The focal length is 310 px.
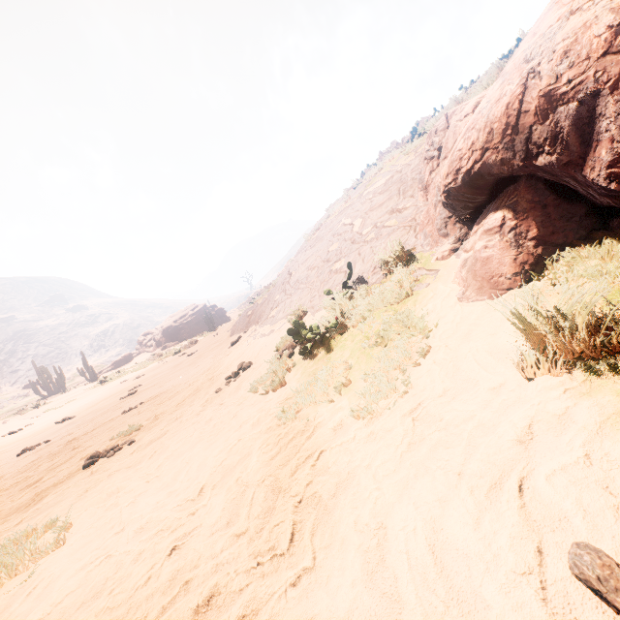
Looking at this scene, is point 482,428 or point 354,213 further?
point 354,213

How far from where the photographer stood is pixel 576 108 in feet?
6.79

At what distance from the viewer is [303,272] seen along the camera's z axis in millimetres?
9156

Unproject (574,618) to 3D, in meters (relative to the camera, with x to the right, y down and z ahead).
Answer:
(0.86, 1.00, 1.00)

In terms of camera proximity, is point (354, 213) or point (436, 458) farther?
point (354, 213)

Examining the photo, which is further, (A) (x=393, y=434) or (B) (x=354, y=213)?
(B) (x=354, y=213)

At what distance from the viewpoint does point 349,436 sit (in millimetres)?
2438

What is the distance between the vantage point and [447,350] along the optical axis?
2656mm

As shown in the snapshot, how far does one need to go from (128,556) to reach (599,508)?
3.08 metres

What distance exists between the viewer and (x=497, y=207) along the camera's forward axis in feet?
10.2

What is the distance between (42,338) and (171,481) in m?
93.6

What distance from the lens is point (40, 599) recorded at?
94.9 inches

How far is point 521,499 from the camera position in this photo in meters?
1.37

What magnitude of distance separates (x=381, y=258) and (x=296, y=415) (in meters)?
2.96

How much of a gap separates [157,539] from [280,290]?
8458mm

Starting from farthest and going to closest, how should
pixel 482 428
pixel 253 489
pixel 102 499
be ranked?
pixel 102 499
pixel 253 489
pixel 482 428

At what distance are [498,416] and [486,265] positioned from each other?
1.63 m

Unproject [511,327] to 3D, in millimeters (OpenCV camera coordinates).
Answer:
(1559, 139, 2404)

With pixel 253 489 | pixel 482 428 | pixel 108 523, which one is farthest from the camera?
pixel 108 523

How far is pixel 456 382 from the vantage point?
7.59 ft

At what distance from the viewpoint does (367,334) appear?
390 centimetres

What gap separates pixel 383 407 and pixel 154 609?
1.94 m

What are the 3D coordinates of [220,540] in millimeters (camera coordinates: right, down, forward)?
(-629, 1615, 2176)
